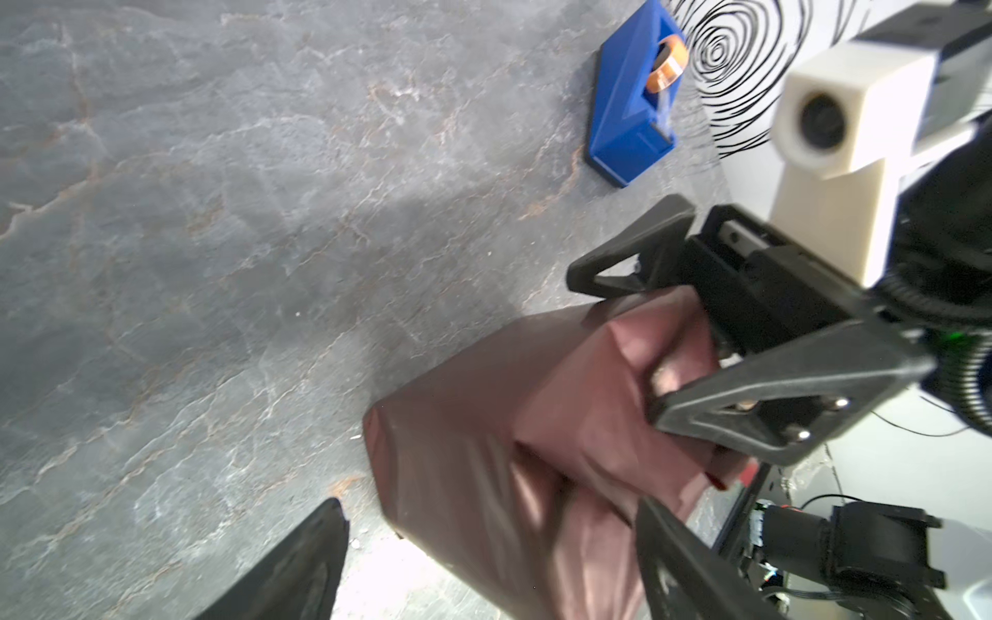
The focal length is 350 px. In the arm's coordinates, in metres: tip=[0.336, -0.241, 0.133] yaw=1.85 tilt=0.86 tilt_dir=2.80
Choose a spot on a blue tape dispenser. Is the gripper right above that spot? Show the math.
Blue tape dispenser: at (633, 107)
Going straight down, the gripper lands at: (384, 453)
Error right in the image ≈ 0.206 m
Error up in the image ≈ 0.266 m
Image right, in the arm's axes = (cos(yaw), sin(yaw)) = (cos(1.85), sin(1.85)) = (-0.276, 0.961)
Image up, in the arm's axes = (-sin(yaw), cos(yaw)) = (-0.961, -0.276)
Move = error right * image right + error up * image up = 0.206 * (-0.276, 0.961) + 0.266 * (-0.961, -0.276) = (-0.312, 0.125) m
Goal = tip + move = (0.336, -0.241) + (-0.312, 0.125) = (0.024, -0.116) m
Distance to move = sqrt((-0.312)^2 + 0.125^2) = 0.336 m
Lined up (within 0.02 m)? 0.336 >= 0.02, so no
